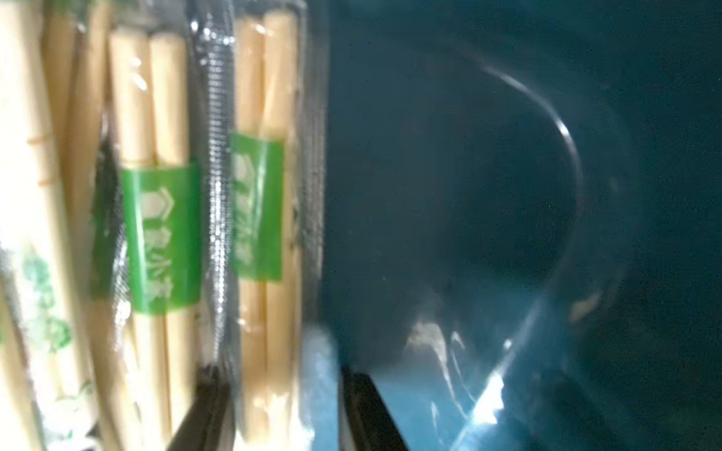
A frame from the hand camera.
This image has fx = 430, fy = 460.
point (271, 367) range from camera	96 millimetres
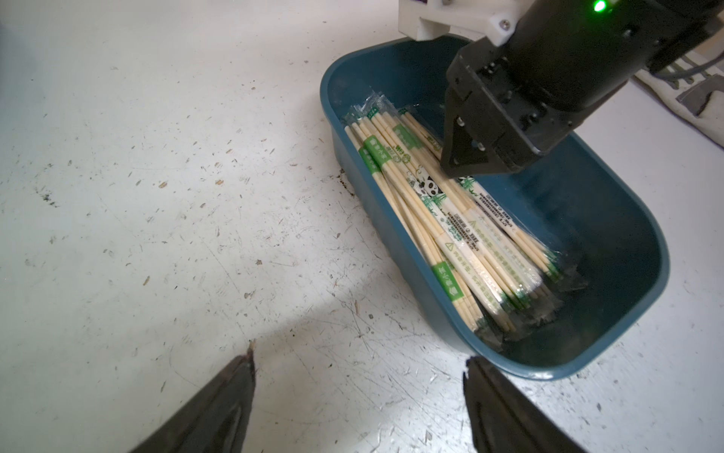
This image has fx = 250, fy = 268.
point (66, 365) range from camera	159 millimetres
